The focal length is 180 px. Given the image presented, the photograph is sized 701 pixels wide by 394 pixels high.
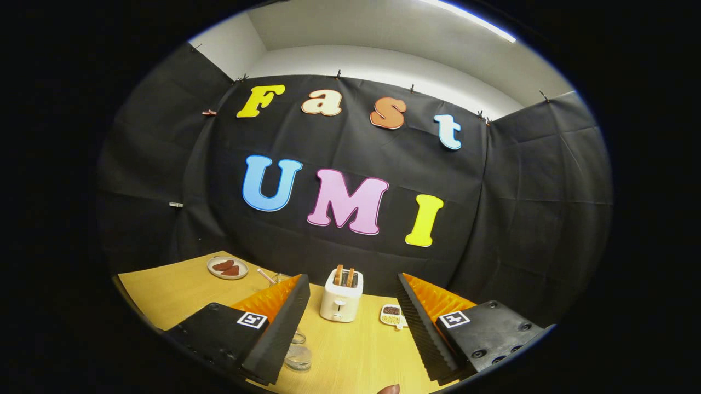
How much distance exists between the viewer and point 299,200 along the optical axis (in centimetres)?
83.0

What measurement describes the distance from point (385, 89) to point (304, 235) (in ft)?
3.511

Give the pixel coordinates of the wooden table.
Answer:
(175, 290)

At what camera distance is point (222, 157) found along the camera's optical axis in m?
0.855

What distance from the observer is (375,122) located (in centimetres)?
87.0

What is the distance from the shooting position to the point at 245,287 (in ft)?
1.845

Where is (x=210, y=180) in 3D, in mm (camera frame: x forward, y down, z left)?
(853, -174, 921)

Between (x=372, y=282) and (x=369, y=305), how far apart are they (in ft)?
0.603

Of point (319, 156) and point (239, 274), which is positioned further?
point (319, 156)

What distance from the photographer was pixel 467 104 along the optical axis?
0.912m

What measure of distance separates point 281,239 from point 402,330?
0.707m

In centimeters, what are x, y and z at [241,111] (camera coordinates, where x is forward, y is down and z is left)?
(87.1, -71.7, 77.6)

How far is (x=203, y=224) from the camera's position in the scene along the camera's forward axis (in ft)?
2.783

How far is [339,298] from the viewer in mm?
477

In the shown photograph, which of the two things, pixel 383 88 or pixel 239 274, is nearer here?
pixel 239 274

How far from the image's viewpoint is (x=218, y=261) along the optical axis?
2.129 feet

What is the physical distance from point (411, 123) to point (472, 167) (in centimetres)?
45.8
